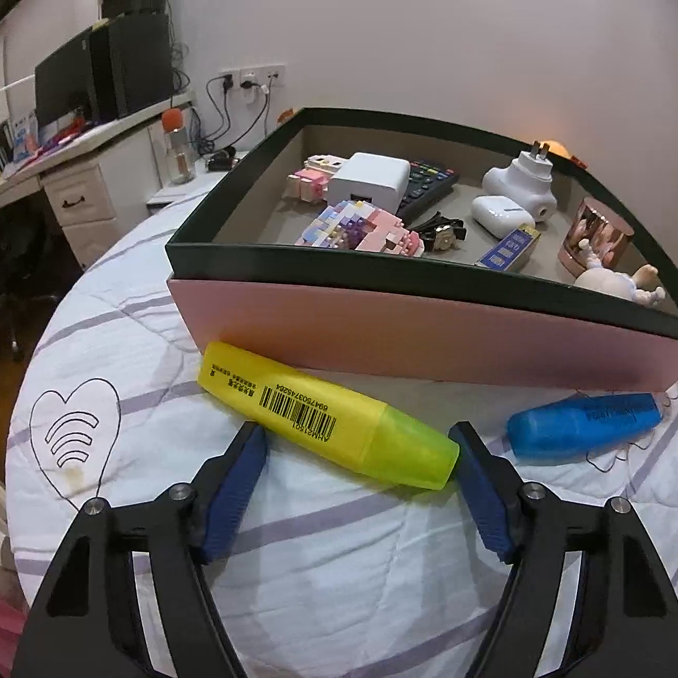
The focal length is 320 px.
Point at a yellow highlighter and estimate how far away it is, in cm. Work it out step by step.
Position in the image: (357, 432)
Edge pixels: (313, 451), (338, 385)
Size in the image = √((338 - 313)² + (451 - 385)²) = 71 px
Actual size ≈ 2.4 cm
Depth = focal length × actual size / size in the image = 320 × 2.4 / 71 = 10.8 cm
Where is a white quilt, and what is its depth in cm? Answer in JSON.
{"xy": [349, 575], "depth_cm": 8.5}
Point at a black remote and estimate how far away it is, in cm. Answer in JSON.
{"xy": [430, 182], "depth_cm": 22.0}
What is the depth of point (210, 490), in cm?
7.3
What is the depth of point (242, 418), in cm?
11.8
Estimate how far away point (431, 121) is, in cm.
23.8
